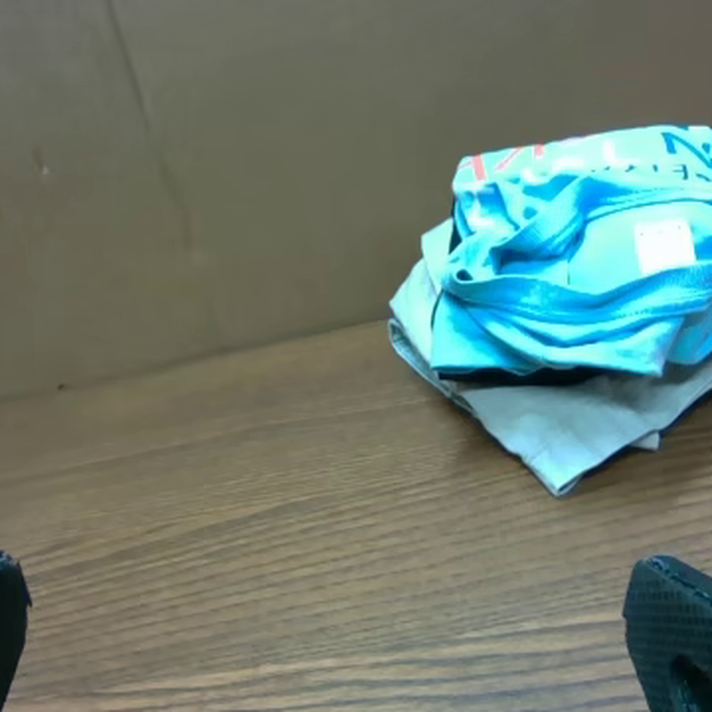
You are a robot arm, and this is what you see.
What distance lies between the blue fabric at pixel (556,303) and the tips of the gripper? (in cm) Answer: 28.5 cm
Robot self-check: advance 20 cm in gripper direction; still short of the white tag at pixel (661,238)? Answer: Yes
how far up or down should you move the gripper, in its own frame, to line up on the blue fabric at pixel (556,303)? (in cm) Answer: 4.7 cm down
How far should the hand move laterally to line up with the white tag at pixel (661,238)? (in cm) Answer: 17.2 cm to the right
